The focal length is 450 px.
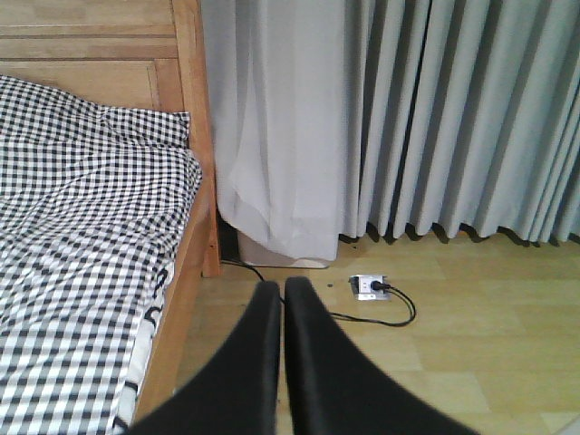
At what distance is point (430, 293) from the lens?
1.519m

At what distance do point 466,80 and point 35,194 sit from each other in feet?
4.211

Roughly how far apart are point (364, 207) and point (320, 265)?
27.3cm

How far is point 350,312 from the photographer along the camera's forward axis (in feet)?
4.714

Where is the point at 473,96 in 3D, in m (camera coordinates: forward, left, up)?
(1.505, -0.640, 0.342)

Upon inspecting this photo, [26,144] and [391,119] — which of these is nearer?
[26,144]

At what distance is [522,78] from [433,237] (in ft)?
2.166

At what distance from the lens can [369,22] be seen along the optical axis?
135.2 centimetres

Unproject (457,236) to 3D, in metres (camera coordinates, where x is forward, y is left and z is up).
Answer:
(1.802, -0.702, -0.151)

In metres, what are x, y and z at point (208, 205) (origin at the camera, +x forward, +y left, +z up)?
(1.381, 0.222, -0.019)

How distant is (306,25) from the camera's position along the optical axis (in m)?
1.280

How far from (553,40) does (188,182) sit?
1180 millimetres

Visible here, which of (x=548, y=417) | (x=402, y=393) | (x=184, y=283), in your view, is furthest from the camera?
(x=548, y=417)

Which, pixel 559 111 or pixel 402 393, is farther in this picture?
pixel 559 111

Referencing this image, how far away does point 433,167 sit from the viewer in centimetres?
160.1

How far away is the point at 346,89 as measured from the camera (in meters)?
1.425

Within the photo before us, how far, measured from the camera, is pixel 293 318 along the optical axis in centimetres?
9.9

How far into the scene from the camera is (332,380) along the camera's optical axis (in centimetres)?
7.5

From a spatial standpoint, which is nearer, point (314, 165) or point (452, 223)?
point (314, 165)

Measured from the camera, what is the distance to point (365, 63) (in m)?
1.399

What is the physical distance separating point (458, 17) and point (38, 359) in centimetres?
139.0

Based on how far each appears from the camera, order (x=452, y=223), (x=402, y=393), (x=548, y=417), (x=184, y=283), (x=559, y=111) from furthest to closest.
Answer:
(x=452, y=223) > (x=559, y=111) > (x=548, y=417) > (x=184, y=283) > (x=402, y=393)

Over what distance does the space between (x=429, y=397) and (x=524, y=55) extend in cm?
108.4
